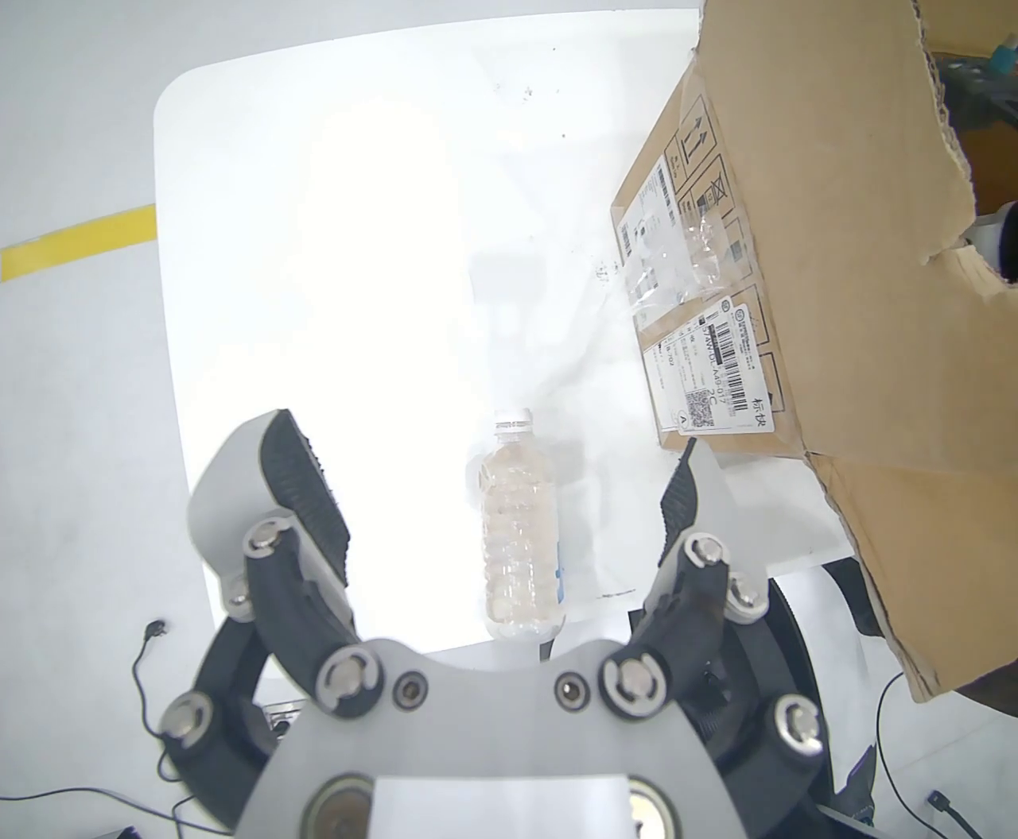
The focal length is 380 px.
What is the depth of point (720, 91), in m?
0.181
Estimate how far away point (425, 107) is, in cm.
34.9
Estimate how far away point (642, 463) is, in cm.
35.2
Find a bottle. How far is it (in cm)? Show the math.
Pixel: (518, 485)
Opposite edges: (515, 410), (526, 640)
Apparent span = √((526 − 515)² + (640 − 410)²) = 230 px
Physical span ≈ 17.4 cm
Distance from the camera = focal length × physical span ÷ apparent span = 380 × 17.4 ÷ 230 = 28.7 cm
